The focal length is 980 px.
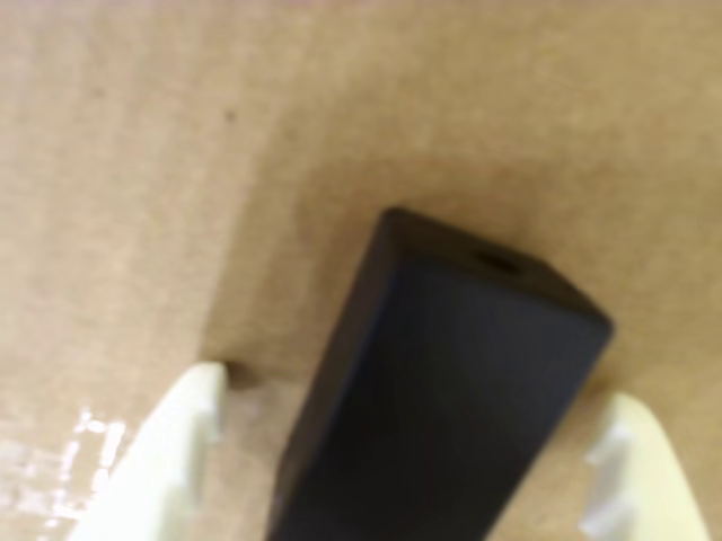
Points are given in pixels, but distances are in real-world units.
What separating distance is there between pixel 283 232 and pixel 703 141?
4.0 cm

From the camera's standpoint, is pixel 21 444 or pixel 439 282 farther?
pixel 21 444

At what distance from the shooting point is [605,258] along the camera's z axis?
0.314 ft

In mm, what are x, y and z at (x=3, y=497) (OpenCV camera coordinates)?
(-39, 27, 108)

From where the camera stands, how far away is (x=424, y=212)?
93mm

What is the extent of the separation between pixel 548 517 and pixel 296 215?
4.7 centimetres

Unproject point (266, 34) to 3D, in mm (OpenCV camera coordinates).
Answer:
(-8, -20, 85)

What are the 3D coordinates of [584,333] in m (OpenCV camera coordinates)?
(0.018, 0.006, 0.078)

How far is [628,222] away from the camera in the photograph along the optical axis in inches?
3.71

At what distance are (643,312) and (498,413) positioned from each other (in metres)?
0.03

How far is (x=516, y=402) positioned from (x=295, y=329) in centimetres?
2.7

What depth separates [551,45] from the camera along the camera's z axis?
0.09 metres

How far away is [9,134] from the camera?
0.293 feet

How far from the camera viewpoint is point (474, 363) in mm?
80

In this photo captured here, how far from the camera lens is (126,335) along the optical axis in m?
0.10

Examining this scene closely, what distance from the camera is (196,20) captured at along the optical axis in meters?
0.09

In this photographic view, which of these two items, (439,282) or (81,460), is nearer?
(439,282)

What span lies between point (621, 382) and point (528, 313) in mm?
32

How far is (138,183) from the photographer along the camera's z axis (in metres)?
0.09

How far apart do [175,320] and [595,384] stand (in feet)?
0.15
